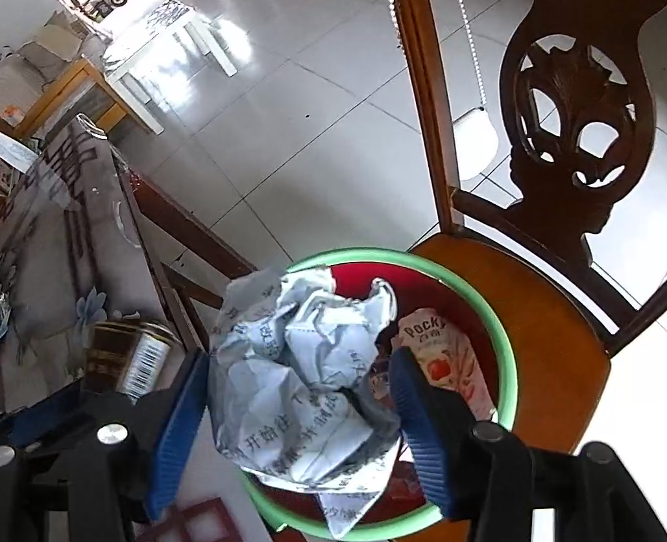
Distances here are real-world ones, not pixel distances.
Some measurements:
### How far is it from the spot at pixel (174, 92) over to the spot at pixel (286, 379)? Use a full sentence.
The spot at pixel (286, 379) lies at a distance from the spot at pixel (174, 92) of about 2.375 m.

### Tell which is farther away: the spot at pixel (150, 364) or the spot at pixel (217, 83). Use a full sentence.
Checking the spot at pixel (150, 364) against the spot at pixel (217, 83), the farther from the camera turns out to be the spot at pixel (217, 83).

### Between the spot at pixel (366, 345) and the spot at pixel (150, 364), what's the distance? Use a full sentence.
The distance separating the spot at pixel (366, 345) and the spot at pixel (150, 364) is roughly 0.102 m.

### Of the spot at pixel (174, 92) and the spot at pixel (366, 345), which is a longer way from the camera? Use a full sentence.
Comparing how far the spot at pixel (174, 92) and the spot at pixel (366, 345) are from the camera, the farther is the spot at pixel (174, 92).

### Of the spot at pixel (286, 379) and the spot at pixel (65, 11), which has the smaller depth? Use a full sentence.
Measured from the camera, the closer of the spot at pixel (286, 379) and the spot at pixel (65, 11) is the spot at pixel (286, 379).

